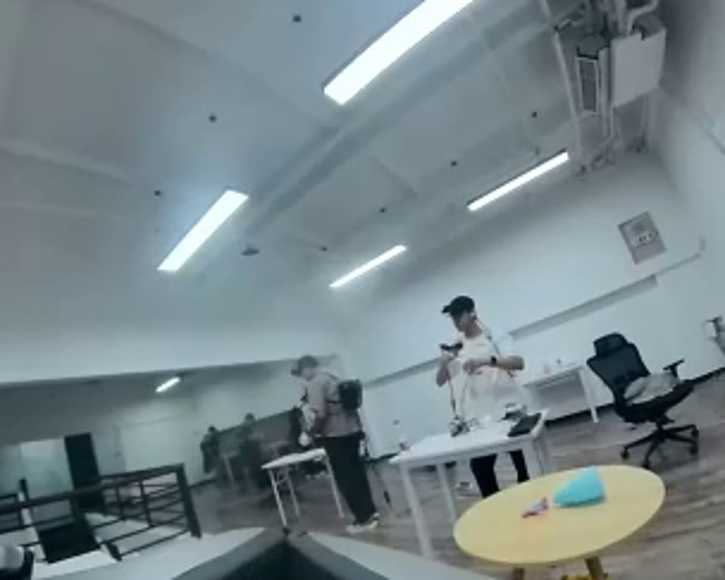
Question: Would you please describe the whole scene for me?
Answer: This is a tilted view of a large indoor room with pale walls, a high ceiling and long bright light fixtures. Two people stand near white tables in the middle, with a round yellow table in front and a black office chair to the right. Black railings are visible at the lower left, and there are some dim figures in the background.

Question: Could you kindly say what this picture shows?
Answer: It shows people standing at white tables in a spacious, brightly lit room, with a round yellow table in the foreground.

Question: In terms of depth, which comes first from the camera: pixel (335, 251) or the table at pixel (556, 516)? Answer in a sentence.
Answer: The closer one is the table at pixel (556, 516).

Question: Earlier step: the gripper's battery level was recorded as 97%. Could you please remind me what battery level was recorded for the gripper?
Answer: The gripper's battery level was recorded as 97%.

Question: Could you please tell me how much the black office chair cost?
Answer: I'm sorry, but the chair's price can't be told from this photo.

